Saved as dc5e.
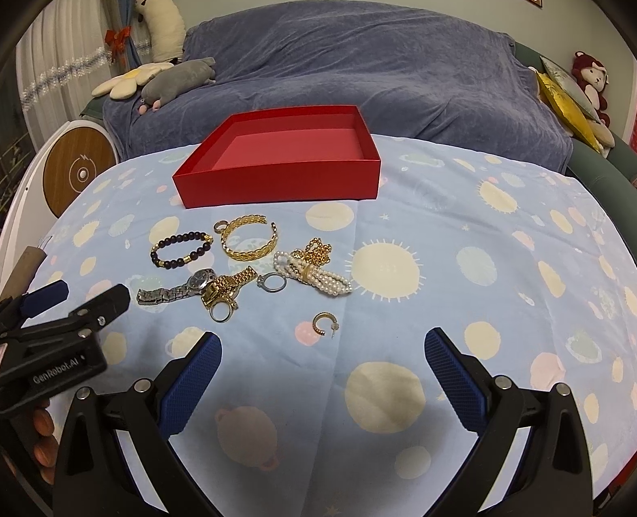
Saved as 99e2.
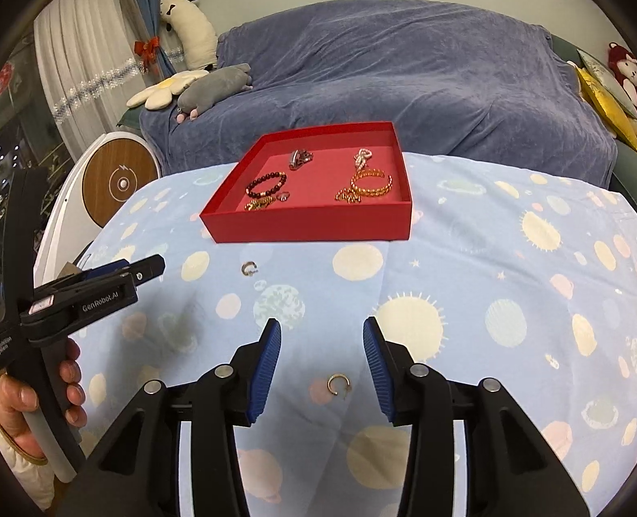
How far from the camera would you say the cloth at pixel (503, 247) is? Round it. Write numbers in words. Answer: Twenty-two centimetres.
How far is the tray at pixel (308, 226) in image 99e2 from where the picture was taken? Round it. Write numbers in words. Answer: Twenty-six centimetres.
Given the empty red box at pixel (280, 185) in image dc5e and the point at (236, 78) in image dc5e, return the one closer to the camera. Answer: The empty red box at pixel (280, 185) in image dc5e.
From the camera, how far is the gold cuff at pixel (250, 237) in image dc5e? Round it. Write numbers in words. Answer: Twenty-four centimetres.
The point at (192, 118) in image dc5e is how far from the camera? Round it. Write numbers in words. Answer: Eighty centimetres.
